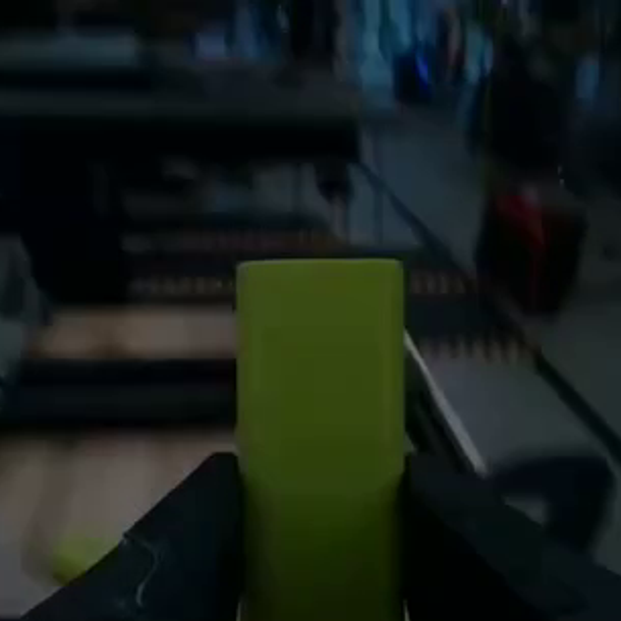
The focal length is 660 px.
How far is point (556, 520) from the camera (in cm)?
37.2
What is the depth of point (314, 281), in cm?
9.4
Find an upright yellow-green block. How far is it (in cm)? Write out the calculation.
Position in the image: (322, 489)
Opposite edges: (245, 496), (398, 496)
Span in the image = 398 − 245 = 153 px
Physical span ≈ 2.1 cm
Depth = focal length × physical span / span in the image = 660 × 2.1 / 153 = 9.1 cm
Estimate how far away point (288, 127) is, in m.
0.699
